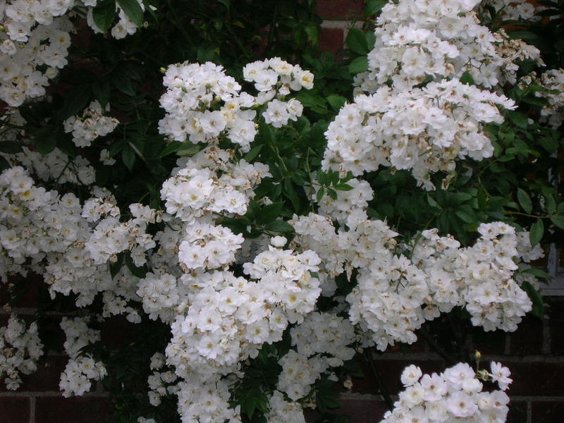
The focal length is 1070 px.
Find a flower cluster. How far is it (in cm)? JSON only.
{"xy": [413, 129], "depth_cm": 177.9}
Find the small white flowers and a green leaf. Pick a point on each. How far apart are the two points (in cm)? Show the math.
Small white flowers: at (91, 127), depth ≈ 210.7 cm
Green leaf: at (534, 299), depth ≈ 205.5 cm
Offset across the image ≈ 92.2 cm
Depth offset = 210.7 - 205.5 = 5.2 cm
Straight-line distance = sqrt(offset across the image^2 + depth offset^2) = sqrt(92.2^2 + 5.2^2) = 92.3 cm
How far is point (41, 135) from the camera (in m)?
2.121
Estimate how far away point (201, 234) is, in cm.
185.0
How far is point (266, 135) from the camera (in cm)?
197.6
